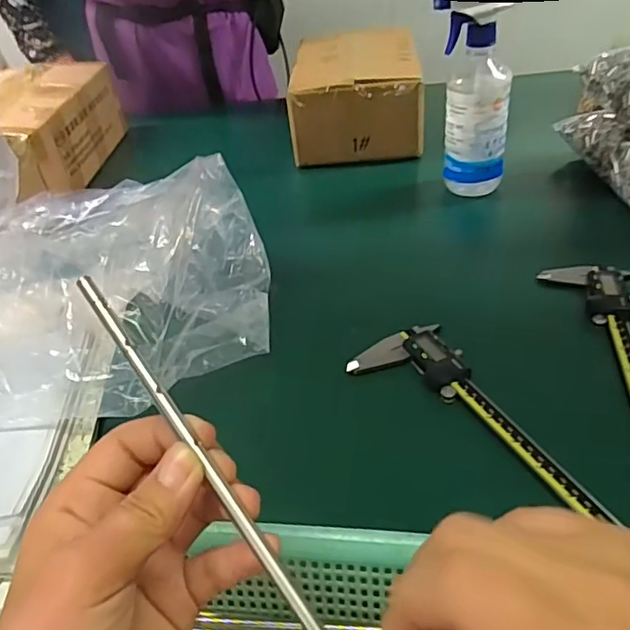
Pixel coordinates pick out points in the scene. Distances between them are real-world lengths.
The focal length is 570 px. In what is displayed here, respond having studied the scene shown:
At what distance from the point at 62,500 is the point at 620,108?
67.8cm

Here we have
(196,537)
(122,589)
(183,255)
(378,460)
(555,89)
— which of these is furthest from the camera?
(555,89)

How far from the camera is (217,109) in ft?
3.576

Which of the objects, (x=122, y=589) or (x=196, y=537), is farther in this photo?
(x=196, y=537)

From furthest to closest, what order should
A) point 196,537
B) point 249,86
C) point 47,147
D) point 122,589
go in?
1. point 249,86
2. point 47,147
3. point 196,537
4. point 122,589

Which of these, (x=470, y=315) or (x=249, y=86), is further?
(x=249, y=86)

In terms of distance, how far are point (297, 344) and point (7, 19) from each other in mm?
1070

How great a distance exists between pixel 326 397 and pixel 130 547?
0.306 meters

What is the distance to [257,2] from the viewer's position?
3.471 ft

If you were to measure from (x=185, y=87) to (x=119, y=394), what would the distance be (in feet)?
2.629

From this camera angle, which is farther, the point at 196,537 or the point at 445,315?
the point at 445,315

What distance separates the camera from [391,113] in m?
0.762

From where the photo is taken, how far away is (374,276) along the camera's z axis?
820mm

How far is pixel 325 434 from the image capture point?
1.525 ft

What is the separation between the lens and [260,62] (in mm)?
1074

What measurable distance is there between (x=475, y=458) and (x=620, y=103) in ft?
1.507

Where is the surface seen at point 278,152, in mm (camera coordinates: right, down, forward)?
(-67, -294, 1033)

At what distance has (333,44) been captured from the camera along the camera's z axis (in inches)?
35.26

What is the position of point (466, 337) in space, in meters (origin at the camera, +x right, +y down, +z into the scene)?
(0.209, 0.030, 0.787)

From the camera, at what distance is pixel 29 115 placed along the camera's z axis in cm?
75.2

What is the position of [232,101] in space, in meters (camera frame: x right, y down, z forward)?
(-0.158, -0.407, 1.090)

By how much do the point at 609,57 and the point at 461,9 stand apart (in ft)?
0.675

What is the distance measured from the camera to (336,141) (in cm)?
78.8
